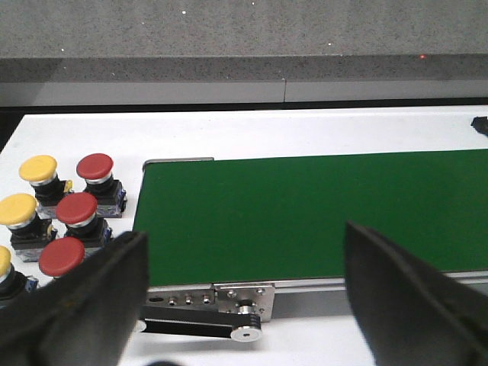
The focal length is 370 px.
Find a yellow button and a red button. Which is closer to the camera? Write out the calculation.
Yellow button: at (40, 168), depth ≈ 40.6 cm
Red button: at (62, 255), depth ≈ 32.9 cm
Compare the depths: 32.9 < 40.6
Closer: red button
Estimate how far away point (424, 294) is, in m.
0.076
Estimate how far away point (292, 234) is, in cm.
34.9
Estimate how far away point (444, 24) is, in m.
0.608
